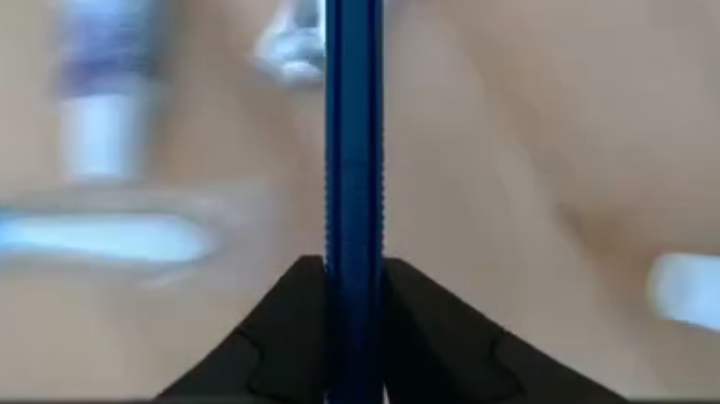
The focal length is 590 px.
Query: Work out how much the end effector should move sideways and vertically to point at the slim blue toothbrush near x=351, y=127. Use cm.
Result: left by 0.2 cm / up by 3.2 cm
